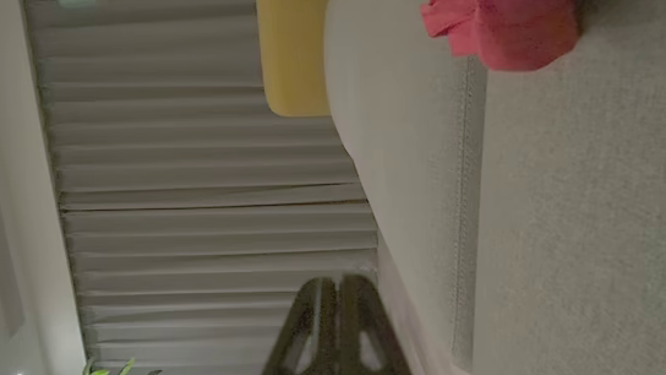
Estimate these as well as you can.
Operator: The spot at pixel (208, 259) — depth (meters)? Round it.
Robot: That's 3.96 meters.
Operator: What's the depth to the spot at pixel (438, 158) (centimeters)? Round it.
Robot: Around 64 centimeters.
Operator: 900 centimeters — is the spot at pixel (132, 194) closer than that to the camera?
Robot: yes
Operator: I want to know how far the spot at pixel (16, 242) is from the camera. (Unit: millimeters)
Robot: About 3788 millimeters.
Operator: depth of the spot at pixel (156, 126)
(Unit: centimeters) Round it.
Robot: Depth: 372 centimeters.
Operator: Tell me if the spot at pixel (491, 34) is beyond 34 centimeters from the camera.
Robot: no
